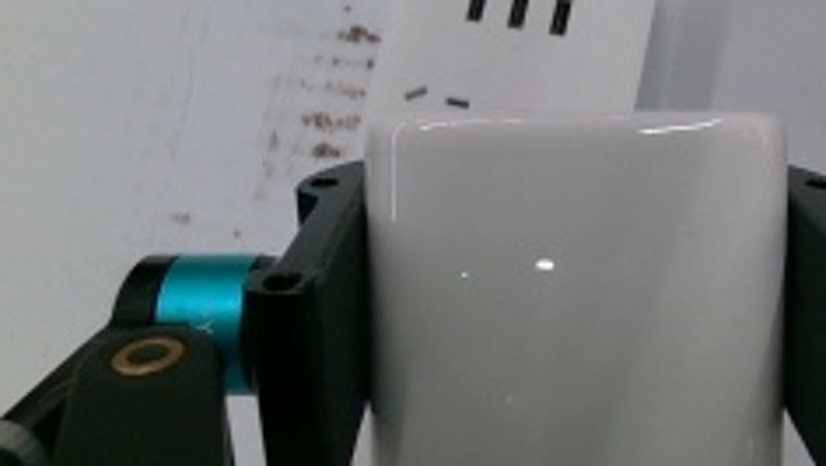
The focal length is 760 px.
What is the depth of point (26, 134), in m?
0.299
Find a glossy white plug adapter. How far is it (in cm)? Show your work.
Position in the image: (575, 236)
Edge pixels: (376, 336), (778, 336)
Size in the image = 778 − 376 = 402 px
True size ≈ 4.0 cm
Distance from the camera = focal length × true size ÷ size in the image = 760 × 4.0 ÷ 402 = 7.6 cm
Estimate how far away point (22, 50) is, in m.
0.305
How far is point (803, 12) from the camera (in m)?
0.263
